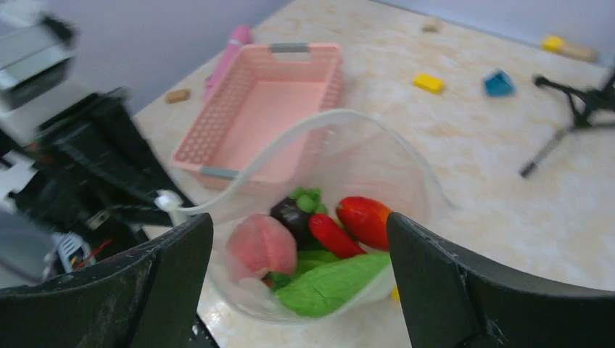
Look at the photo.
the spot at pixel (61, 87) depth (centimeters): 21
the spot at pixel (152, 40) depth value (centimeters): 71
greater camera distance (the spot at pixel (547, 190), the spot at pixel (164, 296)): spot at pixel (547, 190)
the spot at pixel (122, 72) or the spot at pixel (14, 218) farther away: spot at pixel (122, 72)
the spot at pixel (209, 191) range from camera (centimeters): 54
